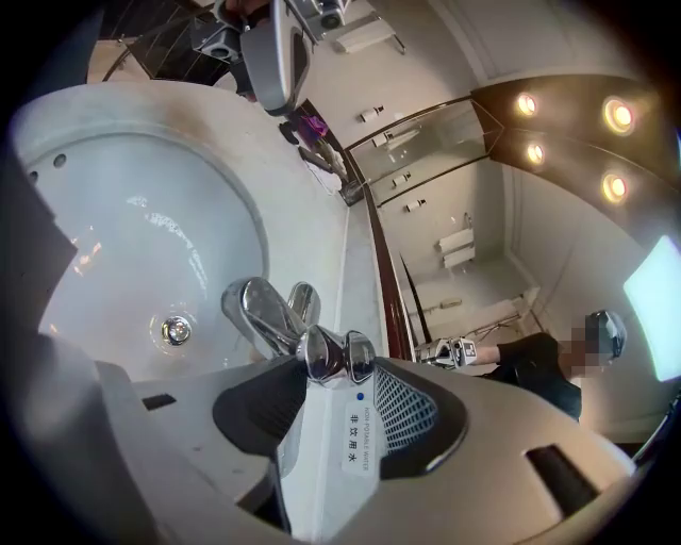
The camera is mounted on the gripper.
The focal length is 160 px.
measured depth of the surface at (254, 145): 27.4 cm
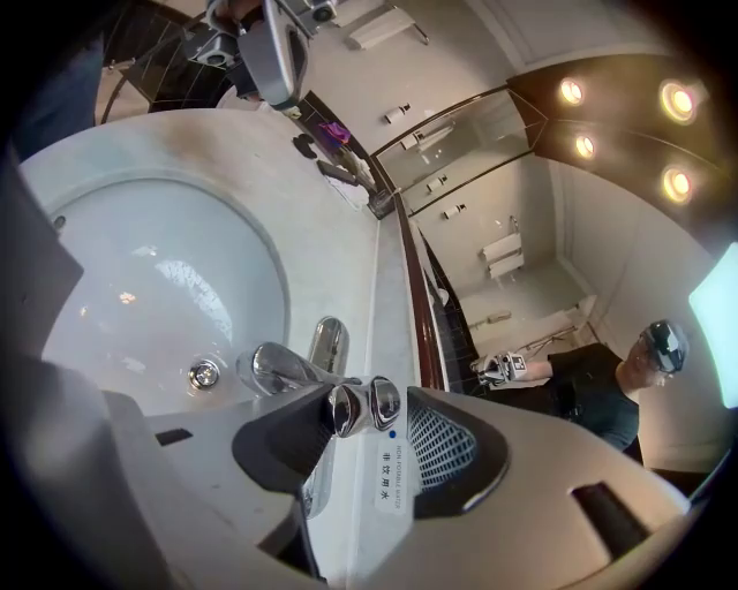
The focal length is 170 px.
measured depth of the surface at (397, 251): 48.5 cm
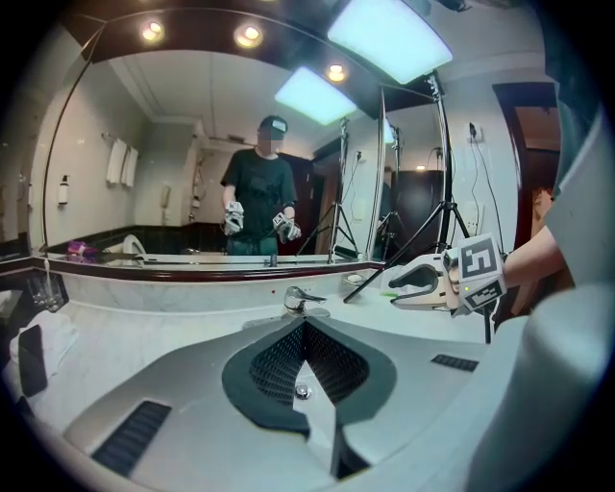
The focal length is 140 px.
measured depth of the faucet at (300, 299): 34.8 cm
